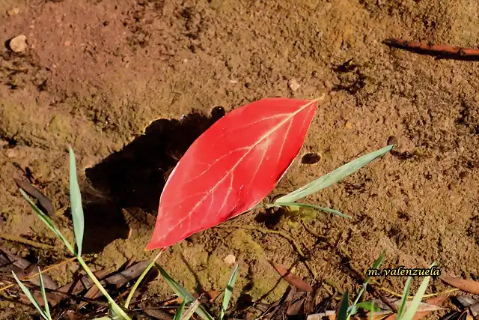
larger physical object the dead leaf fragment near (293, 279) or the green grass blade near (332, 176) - The green grass blade
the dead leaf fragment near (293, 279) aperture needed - 0.5 cm
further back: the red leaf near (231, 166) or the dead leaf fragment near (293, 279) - The dead leaf fragment
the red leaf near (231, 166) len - 9.0 cm
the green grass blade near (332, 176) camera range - 28.9 cm
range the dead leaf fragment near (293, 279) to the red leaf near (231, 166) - 8.1 cm
